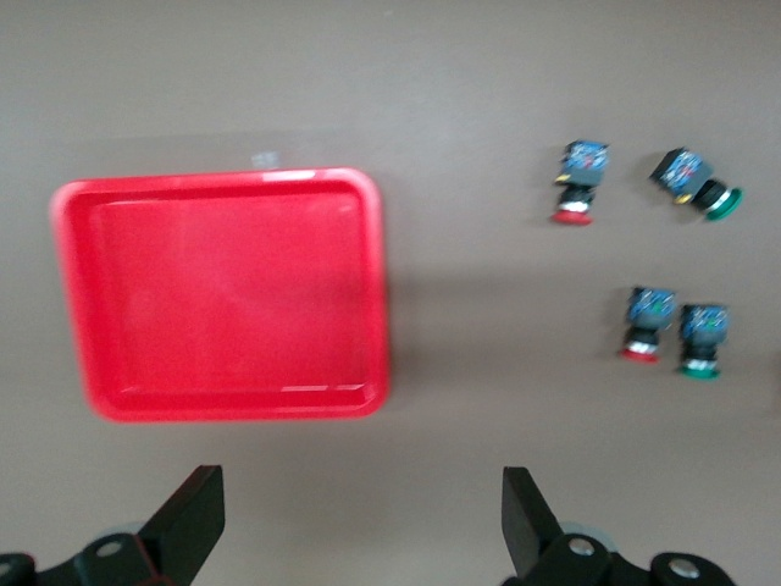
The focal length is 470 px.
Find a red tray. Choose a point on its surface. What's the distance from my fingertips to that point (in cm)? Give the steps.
Where the fingertips would meet: at (364, 477), depth ≈ 16.4 cm
Red tray: at (226, 292), depth ≈ 51.4 cm
Ahead = object depth - fingertip depth = 51.4 - 16.4 = 35.0 cm
Right of the fingertips ≈ -17.2 cm
Down from the fingertips ≈ -6.9 cm
Distance = sqrt(ahead^2 + right^2 + down^2) = sqrt(35.0^2 + (-17.2)^2 + (-6.9)^2) = 39.6 cm
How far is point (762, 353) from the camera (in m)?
0.52
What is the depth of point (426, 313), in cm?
51.5
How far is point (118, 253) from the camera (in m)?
0.51
